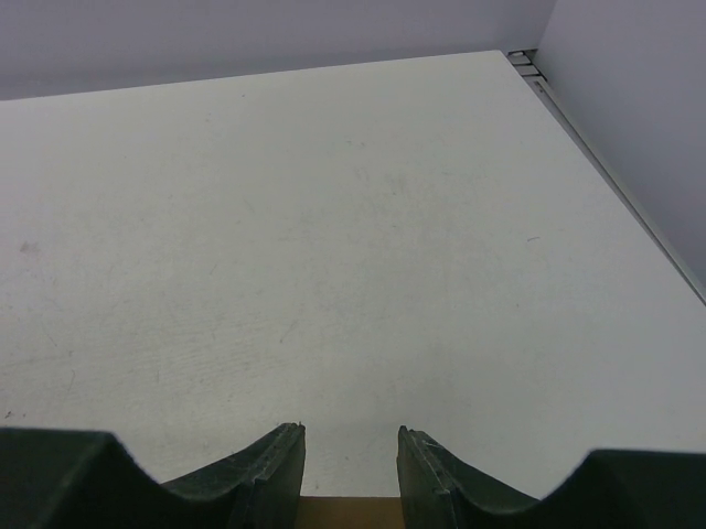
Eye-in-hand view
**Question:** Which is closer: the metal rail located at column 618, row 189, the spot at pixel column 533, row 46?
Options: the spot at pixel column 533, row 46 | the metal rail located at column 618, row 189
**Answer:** the metal rail located at column 618, row 189

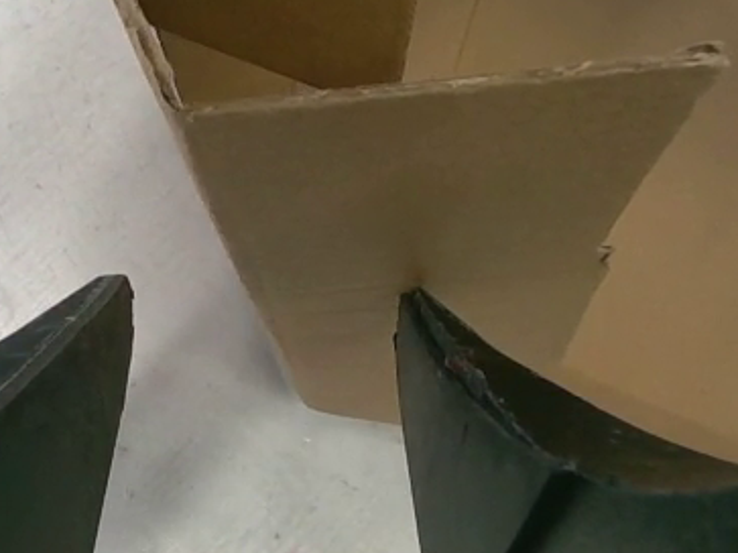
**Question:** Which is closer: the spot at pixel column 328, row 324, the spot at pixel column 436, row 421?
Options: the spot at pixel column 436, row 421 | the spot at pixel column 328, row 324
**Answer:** the spot at pixel column 436, row 421

